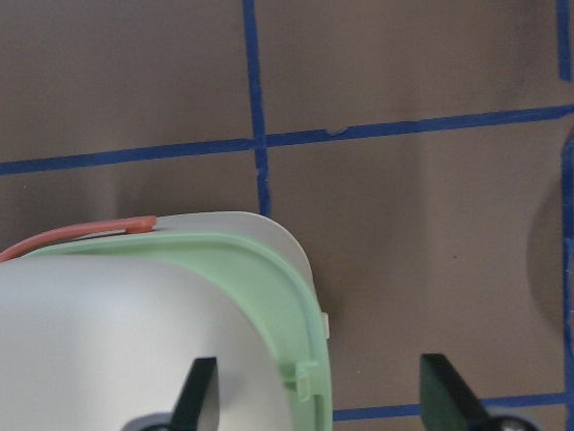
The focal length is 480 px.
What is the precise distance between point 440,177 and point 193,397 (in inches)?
12.46

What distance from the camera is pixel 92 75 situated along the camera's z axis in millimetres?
387

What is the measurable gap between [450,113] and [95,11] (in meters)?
0.298

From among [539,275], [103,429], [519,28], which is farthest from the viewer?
[539,275]

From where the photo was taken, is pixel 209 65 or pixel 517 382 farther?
pixel 517 382

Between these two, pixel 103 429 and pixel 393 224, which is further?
pixel 393 224

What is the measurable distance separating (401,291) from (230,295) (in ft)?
0.717

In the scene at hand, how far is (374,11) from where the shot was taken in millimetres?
377

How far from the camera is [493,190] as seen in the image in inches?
15.55

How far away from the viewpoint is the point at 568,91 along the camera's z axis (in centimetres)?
38.3

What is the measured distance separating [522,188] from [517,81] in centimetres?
8.7

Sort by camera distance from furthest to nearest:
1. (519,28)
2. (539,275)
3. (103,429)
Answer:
(539,275), (519,28), (103,429)

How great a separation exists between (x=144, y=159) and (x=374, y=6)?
0.735 ft

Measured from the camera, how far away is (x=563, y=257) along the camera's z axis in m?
0.400

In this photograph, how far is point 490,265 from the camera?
0.404 metres

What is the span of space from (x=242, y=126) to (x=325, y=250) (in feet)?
0.406

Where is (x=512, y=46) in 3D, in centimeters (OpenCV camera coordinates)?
(18.0, -13.6, 37.9)

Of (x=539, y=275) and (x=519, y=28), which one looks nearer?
(x=519, y=28)

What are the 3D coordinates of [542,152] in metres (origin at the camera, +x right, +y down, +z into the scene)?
(0.209, -0.051, 0.390)

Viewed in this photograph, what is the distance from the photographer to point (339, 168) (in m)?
0.395

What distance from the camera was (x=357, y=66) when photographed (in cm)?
38.3

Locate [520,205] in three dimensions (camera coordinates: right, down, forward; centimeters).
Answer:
(19.3, -0.8, 39.6)

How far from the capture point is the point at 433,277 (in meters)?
0.406
